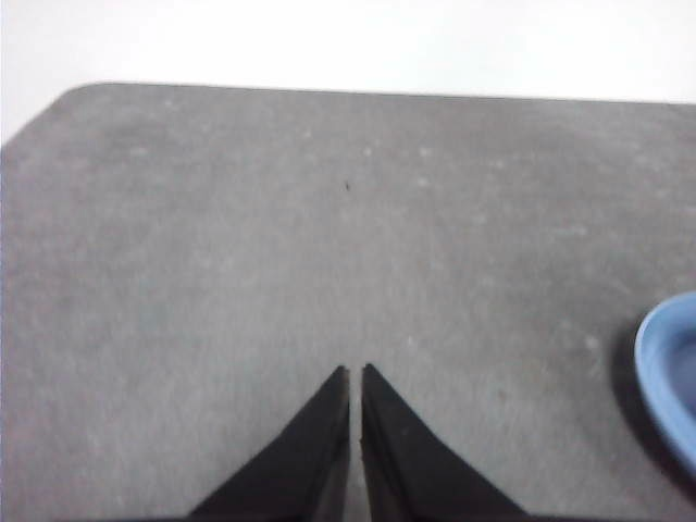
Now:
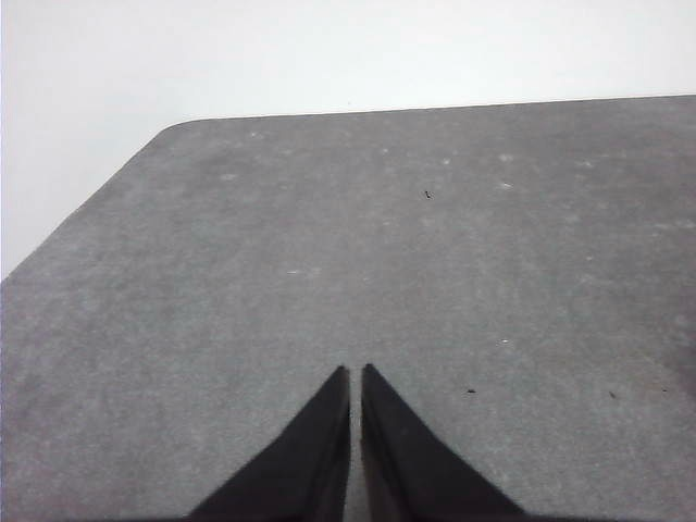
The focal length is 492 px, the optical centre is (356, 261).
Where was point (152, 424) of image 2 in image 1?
[45, 427]
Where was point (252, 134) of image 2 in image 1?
[168, 104]
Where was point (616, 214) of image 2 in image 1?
[519, 217]
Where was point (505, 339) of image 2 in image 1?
[409, 338]
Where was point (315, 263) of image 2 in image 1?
[229, 254]
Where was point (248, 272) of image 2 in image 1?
[156, 261]
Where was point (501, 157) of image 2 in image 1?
[421, 151]
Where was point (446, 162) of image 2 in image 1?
[368, 152]
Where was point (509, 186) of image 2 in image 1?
[425, 182]
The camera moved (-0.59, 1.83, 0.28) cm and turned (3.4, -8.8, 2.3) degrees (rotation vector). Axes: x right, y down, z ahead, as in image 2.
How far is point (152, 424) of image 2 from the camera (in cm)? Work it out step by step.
Same point in image 1: (45, 427)
Lens distortion: small
With the camera's turn undone = (45, 427) rotated by (-3.4, 8.8, -2.3) degrees = (144, 456)
Shift in y = 456 - 424 = 32 px
Pixels from centre = 456 - 261 = 195 px
Depth = (focal length * move down - pixels from centre * move ahead) / shift = (492 * 1.83 - 195 * 0.28) / 32 = (900.36 - 54.6) / 32 = 845.76 / 32 = 26.4 cm
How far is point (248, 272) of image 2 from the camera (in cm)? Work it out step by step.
Same point in image 1: (156, 261)
Lens distortion: small
With the camera's turn undone = (156, 261) rotated by (-3.4, 8.8, -2.3) degrees = (240, 296)
Shift in y = 296 - 272 = 24 px
Pixels from centre = 296 - 261 = 35 px
Depth = (focal length * move down - pixels from centre * move ahead) / shift = (492 * 1.83 - 35 * 0.28) / 24 = (900.36 - 9.8) / 24 = 890.56 / 24 = 37.1 cm
